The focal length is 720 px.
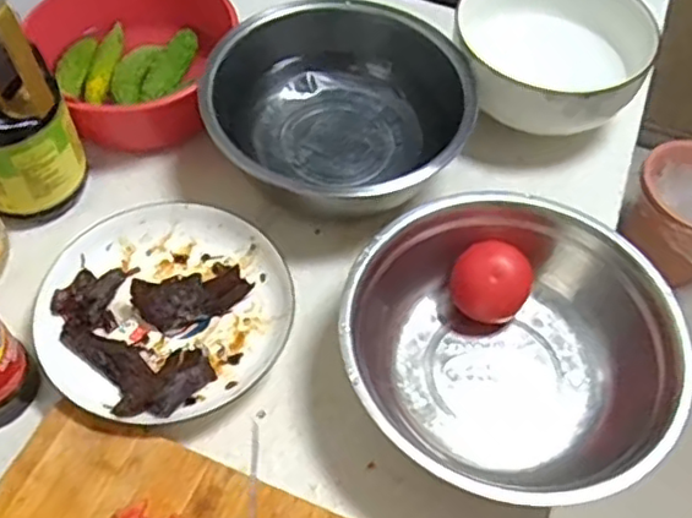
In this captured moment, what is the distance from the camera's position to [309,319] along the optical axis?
59.7cm

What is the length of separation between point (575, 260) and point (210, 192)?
0.336 m

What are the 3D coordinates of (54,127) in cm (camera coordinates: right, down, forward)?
(-24.3, -10.9, 60.0)

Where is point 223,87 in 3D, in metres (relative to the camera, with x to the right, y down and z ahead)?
(-0.120, -0.167, 0.705)

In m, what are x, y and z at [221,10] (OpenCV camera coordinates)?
(-0.128, -0.255, 0.738)

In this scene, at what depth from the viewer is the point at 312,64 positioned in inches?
29.88

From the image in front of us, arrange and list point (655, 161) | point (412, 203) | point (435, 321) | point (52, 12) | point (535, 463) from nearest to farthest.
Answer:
point (535, 463)
point (435, 321)
point (412, 203)
point (52, 12)
point (655, 161)

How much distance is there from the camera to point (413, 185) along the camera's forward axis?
671 millimetres

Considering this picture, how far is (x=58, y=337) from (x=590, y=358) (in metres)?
0.433

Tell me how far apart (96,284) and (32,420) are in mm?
119

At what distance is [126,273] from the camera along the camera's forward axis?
24.31 inches

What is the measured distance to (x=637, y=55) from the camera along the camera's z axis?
0.732 metres

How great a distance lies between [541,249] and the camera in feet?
2.018

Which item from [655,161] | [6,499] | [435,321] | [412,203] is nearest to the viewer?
[6,499]

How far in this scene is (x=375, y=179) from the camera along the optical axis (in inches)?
27.12

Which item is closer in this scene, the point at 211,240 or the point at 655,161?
the point at 211,240

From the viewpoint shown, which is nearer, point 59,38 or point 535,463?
point 535,463

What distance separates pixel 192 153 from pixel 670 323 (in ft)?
1.520

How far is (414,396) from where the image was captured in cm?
57.4

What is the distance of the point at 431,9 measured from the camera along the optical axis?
0.853 m

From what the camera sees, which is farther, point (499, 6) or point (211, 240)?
point (499, 6)

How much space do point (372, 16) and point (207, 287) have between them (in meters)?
0.317

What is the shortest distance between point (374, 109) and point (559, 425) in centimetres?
35.7
